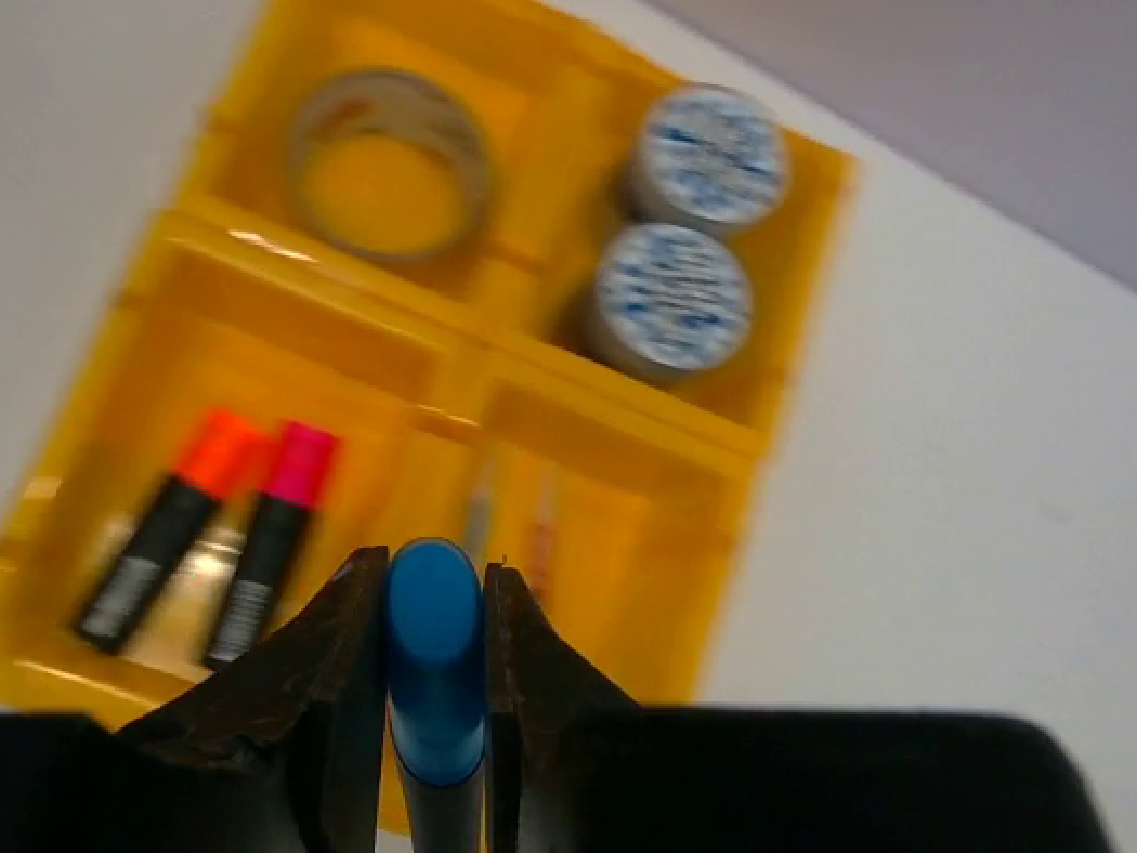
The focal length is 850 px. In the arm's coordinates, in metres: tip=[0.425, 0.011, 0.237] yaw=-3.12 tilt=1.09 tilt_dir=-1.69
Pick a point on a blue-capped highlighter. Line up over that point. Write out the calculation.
Blue-capped highlighter: at (436, 665)
Spot straight below the gripper: (437, 579)
Offset right in the picture ≈ -0.007 m
Offset up in the picture ≈ -0.014 m
Picture right, in the arm's axes = (cos(yaw), sin(yaw)) = (cos(-3.12), sin(-3.12)) = (-1.000, -0.022)
Picture up, in the arm's axes = (-sin(yaw), cos(yaw)) = (0.022, -1.000)
Move = offset right * picture right + offset up * picture up = -0.007 * (-1.000, -0.022) + (-0.014) * (0.022, -1.000) = (0.007, 0.014) m
Goal = tip + move = (0.425, 0.011) + (0.007, 0.014) = (0.432, 0.025) m
Distance to move = sqrt(0.007^2 + 0.014^2) = 0.016 m
Lined up already (within 0.02 m)? 0.016 < 0.02, so yes
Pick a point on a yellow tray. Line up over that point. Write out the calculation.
Yellow tray: at (436, 362)
Spot straight below the gripper: (437, 579)
Offset right in the picture ≈ 0.029 m
Offset up in the picture ≈ 0.088 m
Picture right, in the arm's axes = (cos(yaw), sin(yaw)) = (cos(-3.12), sin(-3.12)) = (-1.000, -0.022)
Picture up, in the arm's axes = (-sin(yaw), cos(yaw)) = (0.022, -1.000)
Move = offset right * picture right + offset up * picture up = 0.029 * (-1.000, -0.022) + 0.088 * (0.022, -1.000) = (-0.027, -0.089) m
Goal = tip + move = (0.425, 0.011) + (-0.027, -0.089) = (0.398, -0.078) m
Distance to move = sqrt((-0.027)^2 + (-0.089)^2) = 0.093 m
Lined up already (within 0.02 m)? 0.093 >= 0.02, so no
